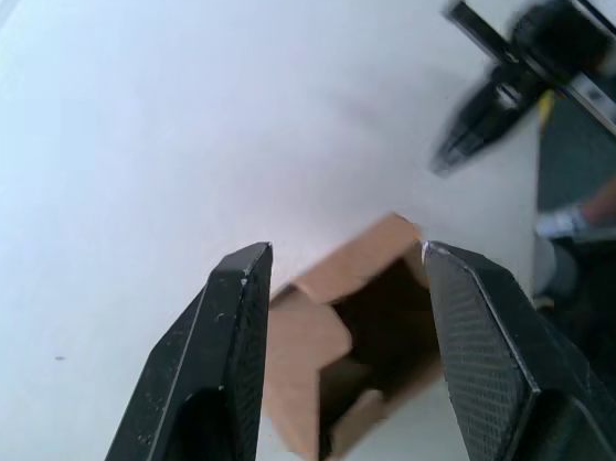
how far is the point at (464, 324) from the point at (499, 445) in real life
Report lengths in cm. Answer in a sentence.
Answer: The distance from the point at (499, 445) to the point at (464, 324) is 2.0 cm.
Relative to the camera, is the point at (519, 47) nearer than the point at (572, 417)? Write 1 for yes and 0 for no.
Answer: 0
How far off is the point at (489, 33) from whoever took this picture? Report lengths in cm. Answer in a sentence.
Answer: The distance from the camera to the point at (489, 33) is 22.9 cm.
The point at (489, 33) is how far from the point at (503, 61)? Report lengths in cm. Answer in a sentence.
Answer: Between the point at (503, 61) and the point at (489, 33), the distance is 1.7 cm.
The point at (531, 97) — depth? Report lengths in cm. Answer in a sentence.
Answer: The distance between the lens and the point at (531, 97) is 23.4 cm.
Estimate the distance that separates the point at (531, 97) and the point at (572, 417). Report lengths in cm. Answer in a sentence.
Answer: Measured point to point, the point at (531, 97) and the point at (572, 417) are 22.2 cm apart.
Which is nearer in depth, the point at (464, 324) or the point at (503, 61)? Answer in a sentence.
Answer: Checking the point at (464, 324) against the point at (503, 61), the one with less depth is the point at (464, 324).
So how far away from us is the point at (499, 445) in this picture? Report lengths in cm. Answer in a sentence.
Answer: From where the picture was taken, the point at (499, 445) is about 6.4 cm away.
